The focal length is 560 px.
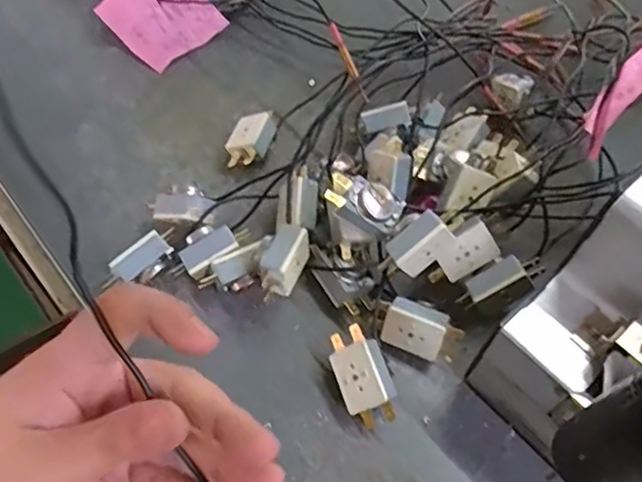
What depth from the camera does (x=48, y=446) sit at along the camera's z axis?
0.208 m

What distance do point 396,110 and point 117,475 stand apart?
330 mm

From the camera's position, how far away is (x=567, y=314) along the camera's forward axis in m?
0.310

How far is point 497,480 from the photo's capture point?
1.093 ft

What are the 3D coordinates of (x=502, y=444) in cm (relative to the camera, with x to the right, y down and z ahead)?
(11.1, 12.4, 34.4)

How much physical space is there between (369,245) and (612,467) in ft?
0.715

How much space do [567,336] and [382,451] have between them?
5.00 inches

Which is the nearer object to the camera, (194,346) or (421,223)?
(194,346)

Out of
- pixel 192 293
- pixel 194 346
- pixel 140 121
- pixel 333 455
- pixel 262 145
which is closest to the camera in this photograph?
pixel 194 346

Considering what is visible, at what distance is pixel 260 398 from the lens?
0.352 meters

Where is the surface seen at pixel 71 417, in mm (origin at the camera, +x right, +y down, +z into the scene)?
(-95, 67, 216)

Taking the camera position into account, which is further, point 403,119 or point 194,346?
point 403,119

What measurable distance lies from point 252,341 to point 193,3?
0.327 metres

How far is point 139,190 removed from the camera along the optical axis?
0.437 meters

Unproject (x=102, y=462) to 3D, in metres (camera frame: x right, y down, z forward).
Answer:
(-0.080, 0.081, 0.208)

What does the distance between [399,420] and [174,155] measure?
0.894ft

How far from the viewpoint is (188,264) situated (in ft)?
1.230

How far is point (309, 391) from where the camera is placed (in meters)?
0.356

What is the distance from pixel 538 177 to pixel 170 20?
14.09 inches

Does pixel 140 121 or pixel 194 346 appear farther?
pixel 140 121

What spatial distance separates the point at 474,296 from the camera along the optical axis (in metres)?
0.367

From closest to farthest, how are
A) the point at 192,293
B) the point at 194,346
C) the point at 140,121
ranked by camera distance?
the point at 194,346
the point at 192,293
the point at 140,121

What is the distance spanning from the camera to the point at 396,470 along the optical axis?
33.3 centimetres
